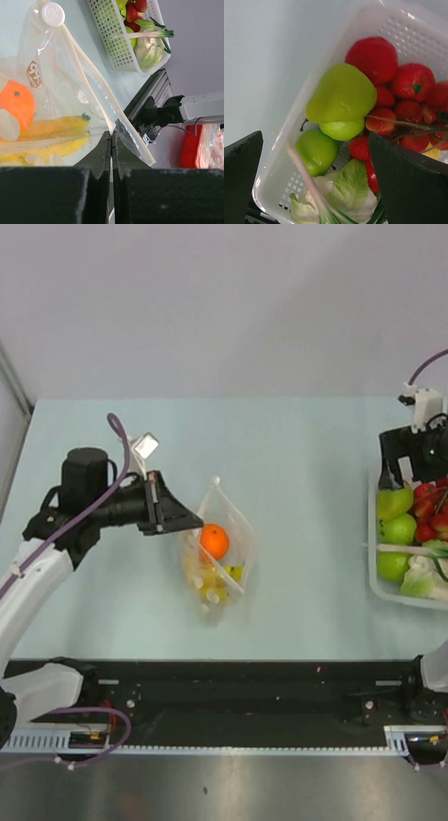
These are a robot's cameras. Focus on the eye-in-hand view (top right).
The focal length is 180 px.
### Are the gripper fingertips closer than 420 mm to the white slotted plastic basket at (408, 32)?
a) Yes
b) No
a

